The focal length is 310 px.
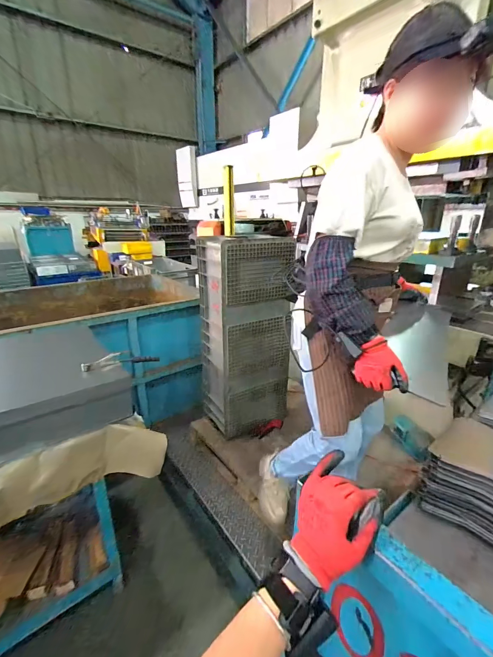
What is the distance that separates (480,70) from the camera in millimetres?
613

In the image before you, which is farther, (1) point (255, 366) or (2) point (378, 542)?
(1) point (255, 366)

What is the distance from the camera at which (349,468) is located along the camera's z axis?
1.056m

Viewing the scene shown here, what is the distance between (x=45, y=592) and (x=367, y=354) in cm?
117.9

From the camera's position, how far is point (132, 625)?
106.7 cm

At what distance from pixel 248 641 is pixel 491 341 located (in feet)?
4.106

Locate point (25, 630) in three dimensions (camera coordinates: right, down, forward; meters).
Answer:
(-0.648, 0.885, 0.899)

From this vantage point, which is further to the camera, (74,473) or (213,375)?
(213,375)

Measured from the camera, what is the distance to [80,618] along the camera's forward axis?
3.282 ft

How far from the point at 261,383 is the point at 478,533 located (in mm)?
936

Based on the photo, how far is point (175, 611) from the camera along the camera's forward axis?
44.25 inches

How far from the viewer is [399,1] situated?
1.181 metres

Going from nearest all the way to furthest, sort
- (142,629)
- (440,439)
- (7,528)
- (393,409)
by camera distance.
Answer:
(7,528)
(440,439)
(142,629)
(393,409)

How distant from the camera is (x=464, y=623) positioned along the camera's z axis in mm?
297

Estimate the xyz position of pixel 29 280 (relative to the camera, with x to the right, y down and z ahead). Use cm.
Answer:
(-151.7, -33.4, 213.7)

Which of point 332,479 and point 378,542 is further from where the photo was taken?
point 332,479

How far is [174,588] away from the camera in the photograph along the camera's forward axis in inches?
45.73

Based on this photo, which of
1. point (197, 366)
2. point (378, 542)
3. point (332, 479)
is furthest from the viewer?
point (197, 366)

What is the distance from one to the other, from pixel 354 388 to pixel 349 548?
0.501m

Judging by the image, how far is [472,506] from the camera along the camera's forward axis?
754 mm

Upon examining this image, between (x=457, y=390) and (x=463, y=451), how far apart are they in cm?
56.7

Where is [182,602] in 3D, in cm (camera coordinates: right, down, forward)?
(-23.9, 102.4, 114.5)

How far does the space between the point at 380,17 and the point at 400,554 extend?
1810 mm
